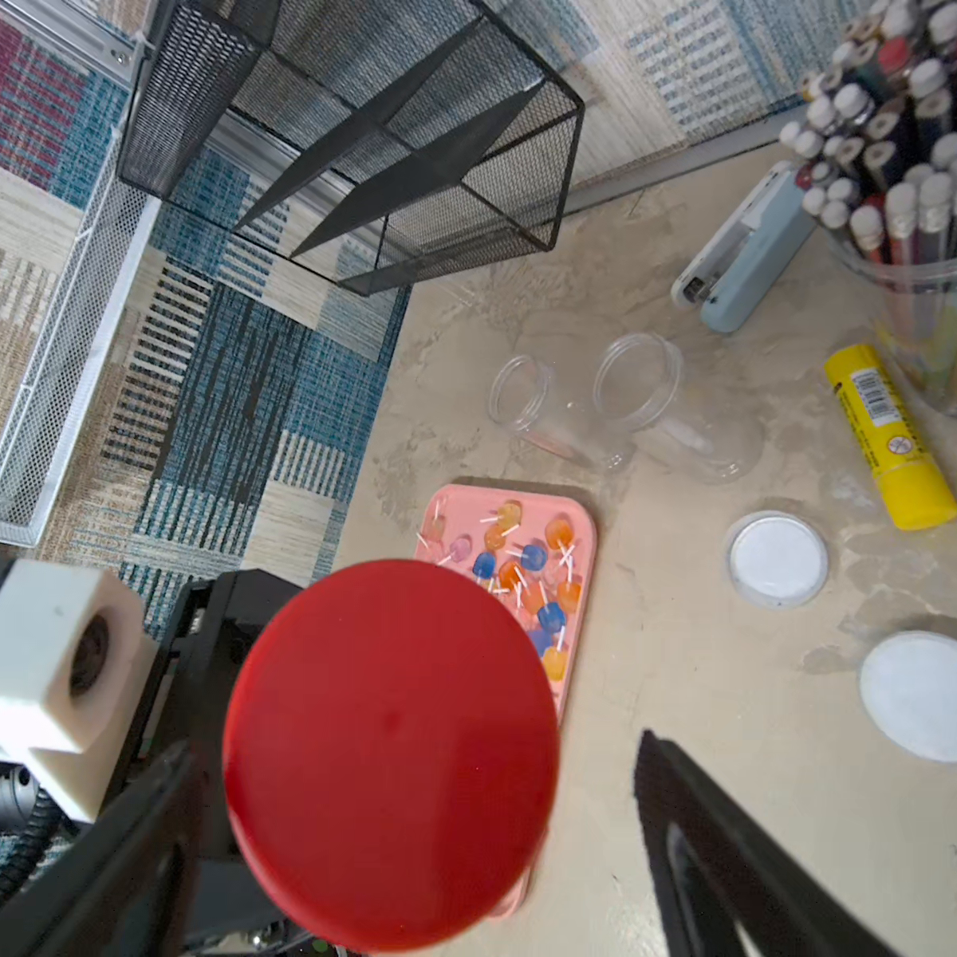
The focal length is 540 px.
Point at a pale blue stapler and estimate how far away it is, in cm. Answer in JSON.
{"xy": [742, 261], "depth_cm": 36.7}
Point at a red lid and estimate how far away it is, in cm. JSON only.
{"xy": [391, 729], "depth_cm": 9.7}
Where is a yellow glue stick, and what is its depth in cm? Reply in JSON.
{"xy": [912, 486], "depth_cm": 27.0}
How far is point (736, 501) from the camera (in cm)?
35.6
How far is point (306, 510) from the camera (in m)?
0.806
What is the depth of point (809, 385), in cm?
34.0
